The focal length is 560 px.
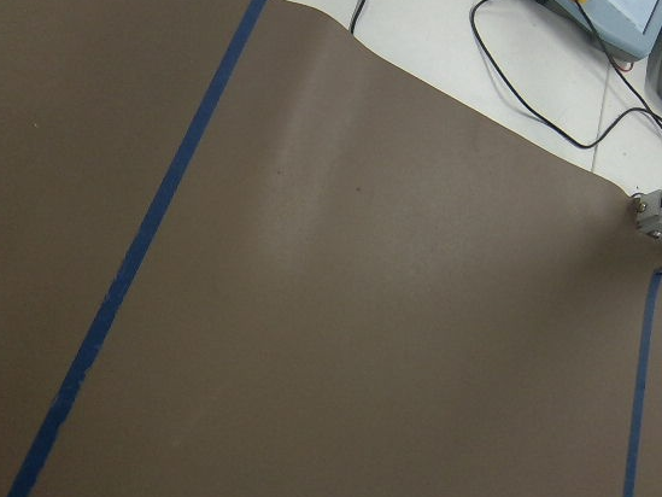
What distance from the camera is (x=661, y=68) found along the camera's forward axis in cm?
73.2

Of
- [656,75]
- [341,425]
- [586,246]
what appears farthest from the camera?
[656,75]

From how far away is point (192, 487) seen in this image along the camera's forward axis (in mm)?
310

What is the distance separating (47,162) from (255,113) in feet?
0.45

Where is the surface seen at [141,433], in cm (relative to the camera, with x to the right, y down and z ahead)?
(-10.6, 10.4, 30.8)

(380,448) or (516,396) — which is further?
(516,396)

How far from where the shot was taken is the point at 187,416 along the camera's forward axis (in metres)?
0.32

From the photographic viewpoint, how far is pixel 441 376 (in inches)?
15.28

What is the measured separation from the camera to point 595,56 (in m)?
0.70

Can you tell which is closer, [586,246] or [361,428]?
[361,428]

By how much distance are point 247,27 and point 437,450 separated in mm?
324

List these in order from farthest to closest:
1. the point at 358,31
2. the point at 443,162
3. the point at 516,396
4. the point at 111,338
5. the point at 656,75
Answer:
the point at 656,75 > the point at 358,31 > the point at 443,162 > the point at 516,396 > the point at 111,338

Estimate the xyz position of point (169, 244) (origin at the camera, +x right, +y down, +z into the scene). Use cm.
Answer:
(-10.0, -0.3, 34.4)

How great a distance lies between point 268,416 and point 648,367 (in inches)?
12.59

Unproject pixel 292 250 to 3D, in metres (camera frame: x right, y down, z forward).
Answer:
(-0.026, 0.001, 0.373)

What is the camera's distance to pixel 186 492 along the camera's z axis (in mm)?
308

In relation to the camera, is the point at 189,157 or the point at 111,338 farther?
the point at 189,157

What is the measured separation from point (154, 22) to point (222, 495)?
0.31 metres

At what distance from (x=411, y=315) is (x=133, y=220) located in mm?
196

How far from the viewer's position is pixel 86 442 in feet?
0.97

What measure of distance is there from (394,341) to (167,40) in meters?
0.26

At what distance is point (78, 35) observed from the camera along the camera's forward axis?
0.36 metres

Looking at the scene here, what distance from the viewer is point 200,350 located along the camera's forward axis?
33.3 centimetres
